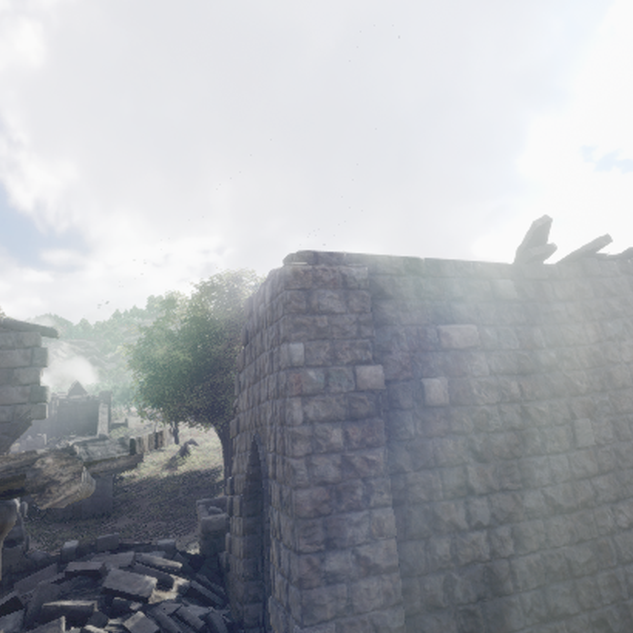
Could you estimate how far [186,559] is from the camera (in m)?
14.6

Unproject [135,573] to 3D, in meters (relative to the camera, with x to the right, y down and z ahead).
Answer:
(-4.23, 5.91, 12.54)

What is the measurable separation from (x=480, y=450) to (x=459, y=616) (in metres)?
2.12

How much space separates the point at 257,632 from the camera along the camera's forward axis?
33.7ft

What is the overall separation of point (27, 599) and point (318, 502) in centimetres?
968

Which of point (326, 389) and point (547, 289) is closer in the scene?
point (326, 389)

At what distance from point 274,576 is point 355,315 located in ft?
12.0

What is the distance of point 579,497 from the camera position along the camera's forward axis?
814 centimetres

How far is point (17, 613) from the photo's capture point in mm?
11322

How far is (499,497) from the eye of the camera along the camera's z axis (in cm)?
765

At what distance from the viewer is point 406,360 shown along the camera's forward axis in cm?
771

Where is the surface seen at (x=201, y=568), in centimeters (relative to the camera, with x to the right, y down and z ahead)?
(-314, 683, 1472)

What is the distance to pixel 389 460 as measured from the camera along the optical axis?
7214 mm

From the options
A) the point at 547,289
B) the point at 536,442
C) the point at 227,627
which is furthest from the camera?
the point at 227,627

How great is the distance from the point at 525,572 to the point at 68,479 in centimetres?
681

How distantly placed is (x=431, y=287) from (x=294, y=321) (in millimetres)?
2673

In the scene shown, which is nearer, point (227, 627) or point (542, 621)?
point (542, 621)

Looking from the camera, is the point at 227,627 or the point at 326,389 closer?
the point at 326,389

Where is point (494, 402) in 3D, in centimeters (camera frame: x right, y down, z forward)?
(284, 132, 806)

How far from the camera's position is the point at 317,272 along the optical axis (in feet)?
23.3

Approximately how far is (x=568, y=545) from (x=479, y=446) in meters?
1.94

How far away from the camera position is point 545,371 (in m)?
8.59

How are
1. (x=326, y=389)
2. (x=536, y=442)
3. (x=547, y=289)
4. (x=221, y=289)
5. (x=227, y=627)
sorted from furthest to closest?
(x=221, y=289)
(x=227, y=627)
(x=547, y=289)
(x=536, y=442)
(x=326, y=389)
